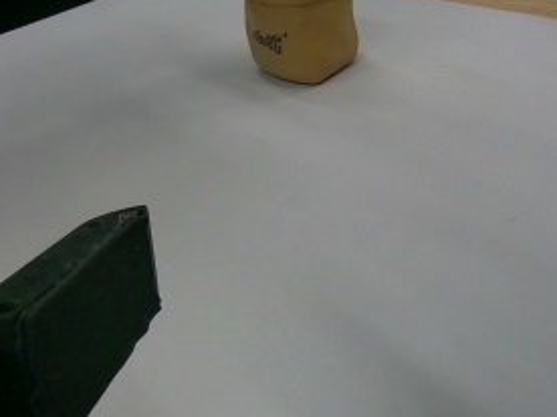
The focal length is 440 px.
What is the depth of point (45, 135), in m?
0.317
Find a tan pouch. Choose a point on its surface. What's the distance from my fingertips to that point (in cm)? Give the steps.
Where the fingertips would meet: at (362, 216), depth ~ 11.2 cm
Tan pouch: at (299, 19), depth ~ 28.6 cm
Forward = object depth - fingertip depth = 28.6 - 11.2 = 17.4 cm
Right of the fingertips ~ -2.7 cm
Down from the fingertips ~ -11.9 cm
Distance = sqrt(forward**2 + right**2 + down**2) = sqrt(17.4**2 + (-2.7)**2 + (-11.9)**2) = 21.3 cm
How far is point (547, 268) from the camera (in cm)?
17.8
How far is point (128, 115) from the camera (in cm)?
32.3
